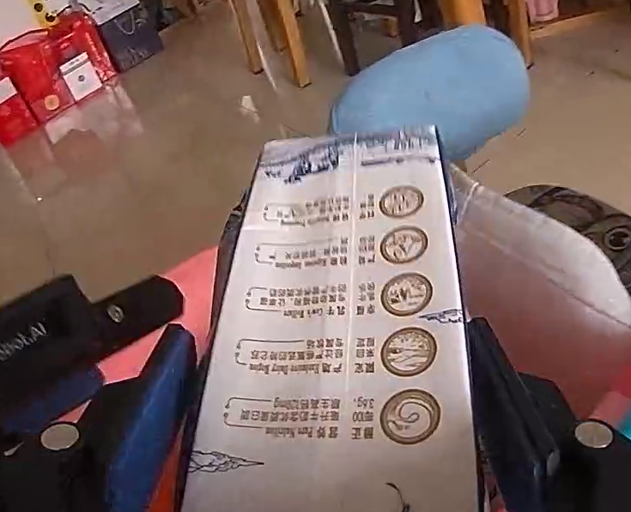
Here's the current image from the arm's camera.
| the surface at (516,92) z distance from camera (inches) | 21.4 |
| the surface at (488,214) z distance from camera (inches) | 11.8 |
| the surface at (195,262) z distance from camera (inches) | 11.5 |
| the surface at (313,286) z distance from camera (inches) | 4.5 |
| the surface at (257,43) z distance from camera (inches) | 75.0 |
